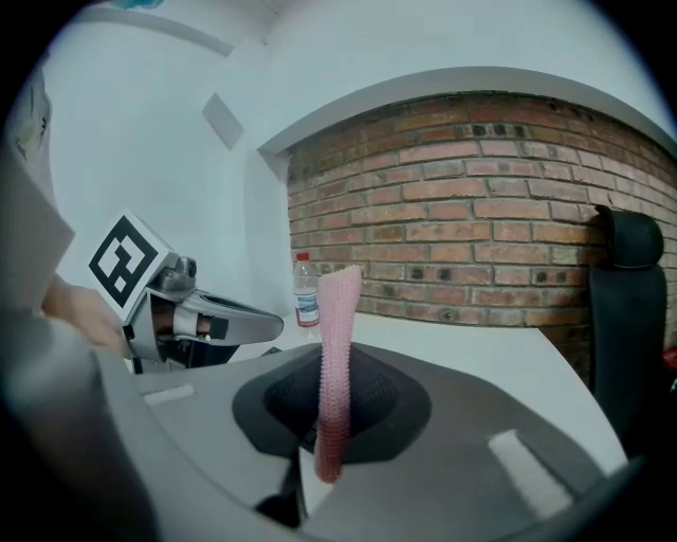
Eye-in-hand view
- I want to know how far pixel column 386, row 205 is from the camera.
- Approx. 45.9 centimeters
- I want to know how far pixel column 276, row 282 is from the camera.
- Approx. 64.9 centimeters
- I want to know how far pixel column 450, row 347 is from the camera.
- Approx. 30.2 centimeters
